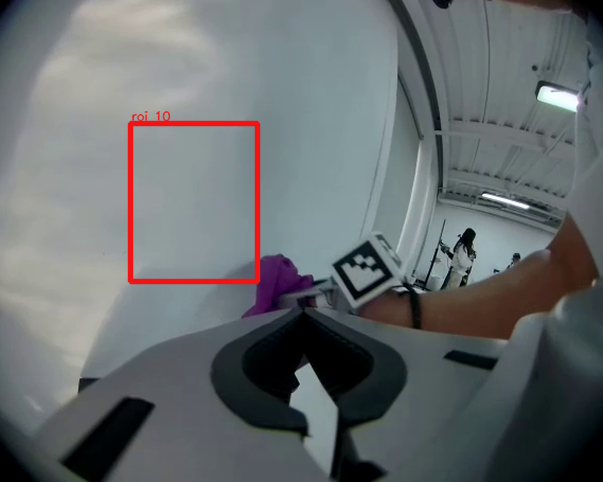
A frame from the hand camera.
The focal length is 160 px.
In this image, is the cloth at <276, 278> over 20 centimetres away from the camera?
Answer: yes
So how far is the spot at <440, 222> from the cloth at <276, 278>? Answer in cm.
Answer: Roughly 511.8 centimetres in a straight line.
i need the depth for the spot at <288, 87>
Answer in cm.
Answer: Close to 23.6 centimetres.
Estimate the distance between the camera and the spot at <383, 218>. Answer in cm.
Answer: I'd say 125.1 centimetres.
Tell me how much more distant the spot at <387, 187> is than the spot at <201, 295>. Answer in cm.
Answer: I'd say 91.5 centimetres.
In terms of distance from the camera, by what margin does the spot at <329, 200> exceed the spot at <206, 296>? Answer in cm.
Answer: Roughly 14.9 centimetres.
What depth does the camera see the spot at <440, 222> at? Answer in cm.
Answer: 357.3 centimetres, roughly.
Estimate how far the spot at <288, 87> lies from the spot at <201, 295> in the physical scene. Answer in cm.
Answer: 42.7 centimetres or so.
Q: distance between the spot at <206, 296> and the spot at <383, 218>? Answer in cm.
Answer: Estimated: 134.4 centimetres.
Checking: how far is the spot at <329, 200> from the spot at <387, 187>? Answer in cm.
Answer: Somewhere around 103.5 centimetres.
